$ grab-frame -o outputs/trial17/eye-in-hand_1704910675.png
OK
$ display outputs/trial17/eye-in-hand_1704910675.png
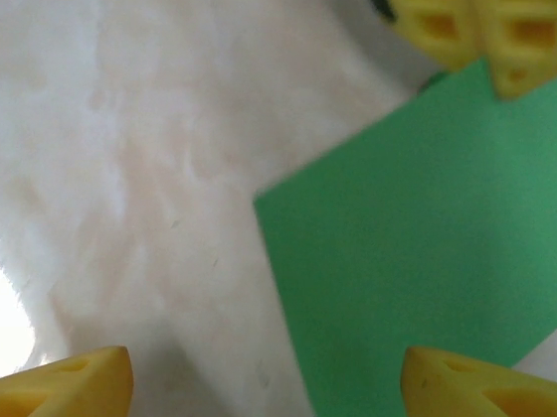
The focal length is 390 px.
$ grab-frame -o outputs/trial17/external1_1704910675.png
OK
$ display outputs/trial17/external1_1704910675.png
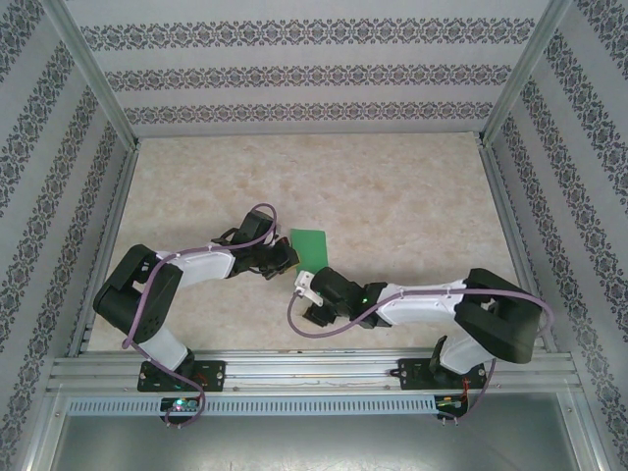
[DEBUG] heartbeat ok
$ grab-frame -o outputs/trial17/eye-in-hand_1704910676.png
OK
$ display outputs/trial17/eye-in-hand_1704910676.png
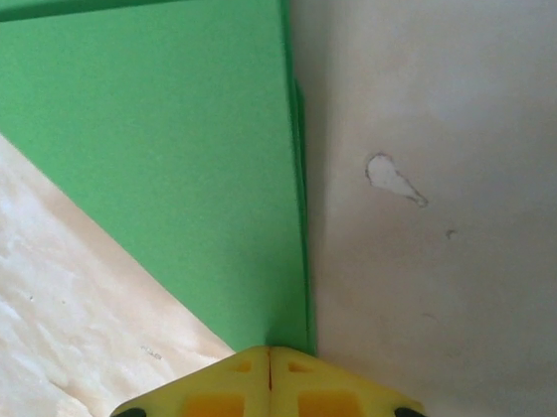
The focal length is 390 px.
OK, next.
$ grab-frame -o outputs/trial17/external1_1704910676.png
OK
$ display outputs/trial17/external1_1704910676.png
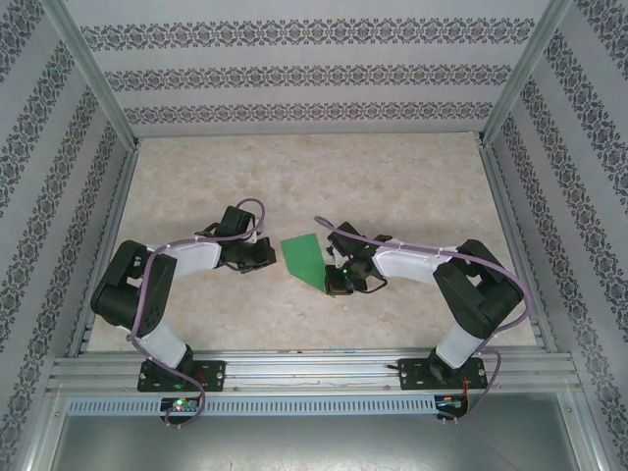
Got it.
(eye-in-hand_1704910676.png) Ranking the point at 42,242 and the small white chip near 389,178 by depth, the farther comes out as the point at 42,242.
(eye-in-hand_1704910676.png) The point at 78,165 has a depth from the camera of 8.8 cm.
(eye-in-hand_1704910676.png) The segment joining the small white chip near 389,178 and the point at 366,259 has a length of 1.7 cm.
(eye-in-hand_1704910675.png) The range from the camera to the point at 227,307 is 11.2 cm.
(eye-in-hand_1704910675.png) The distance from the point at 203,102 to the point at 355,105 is 5.2 cm.
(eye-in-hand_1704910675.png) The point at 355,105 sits 13.6 cm from the camera.
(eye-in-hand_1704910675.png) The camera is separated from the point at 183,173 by 11.8 cm.
